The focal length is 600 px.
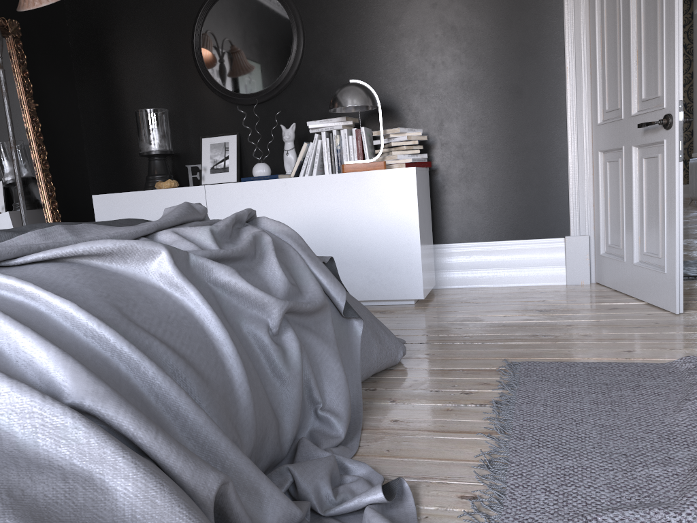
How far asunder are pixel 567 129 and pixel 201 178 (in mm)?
2744

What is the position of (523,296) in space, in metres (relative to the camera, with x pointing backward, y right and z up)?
(-3.92, 1.14, -0.15)

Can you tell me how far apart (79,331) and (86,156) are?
447 cm

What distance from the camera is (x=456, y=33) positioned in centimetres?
418

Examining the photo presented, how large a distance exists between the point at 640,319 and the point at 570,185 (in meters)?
1.32

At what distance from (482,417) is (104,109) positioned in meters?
4.32

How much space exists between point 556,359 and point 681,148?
134cm

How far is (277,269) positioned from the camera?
1992mm

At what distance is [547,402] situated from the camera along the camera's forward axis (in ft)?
6.78

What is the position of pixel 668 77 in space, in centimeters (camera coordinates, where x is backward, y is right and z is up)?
(-303, 160, 98)

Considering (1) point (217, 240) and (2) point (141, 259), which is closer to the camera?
(2) point (141, 259)

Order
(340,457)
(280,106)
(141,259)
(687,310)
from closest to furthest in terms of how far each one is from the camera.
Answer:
(141,259)
(340,457)
(687,310)
(280,106)

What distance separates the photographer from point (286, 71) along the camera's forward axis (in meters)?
4.50

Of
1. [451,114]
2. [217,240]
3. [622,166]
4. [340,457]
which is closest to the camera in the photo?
[340,457]

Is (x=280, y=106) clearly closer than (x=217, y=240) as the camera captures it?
No

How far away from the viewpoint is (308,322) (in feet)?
6.58

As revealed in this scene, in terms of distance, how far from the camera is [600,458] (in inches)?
64.5

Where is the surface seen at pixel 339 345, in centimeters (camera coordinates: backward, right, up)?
(-219, -3, -26)

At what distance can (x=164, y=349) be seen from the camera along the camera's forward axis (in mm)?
1324

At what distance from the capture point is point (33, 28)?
15.2ft

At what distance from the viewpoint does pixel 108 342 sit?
3.86 ft

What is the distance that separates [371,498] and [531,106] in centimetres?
341

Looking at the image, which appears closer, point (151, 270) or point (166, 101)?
point (151, 270)
